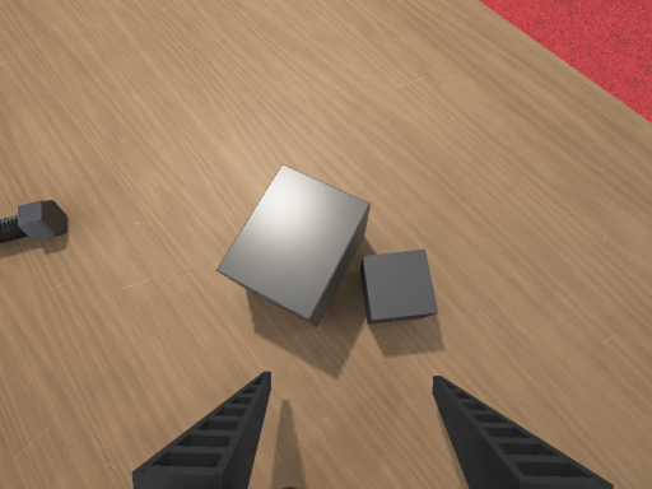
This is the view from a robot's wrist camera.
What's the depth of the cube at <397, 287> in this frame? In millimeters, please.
about 136 millimeters
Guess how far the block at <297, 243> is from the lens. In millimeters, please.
about 129 millimeters
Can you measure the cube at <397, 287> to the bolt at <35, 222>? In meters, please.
about 0.176 meters
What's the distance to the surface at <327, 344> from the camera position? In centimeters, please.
about 15.6 centimeters
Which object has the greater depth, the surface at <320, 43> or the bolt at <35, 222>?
the surface at <320, 43>
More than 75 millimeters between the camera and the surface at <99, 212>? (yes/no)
yes
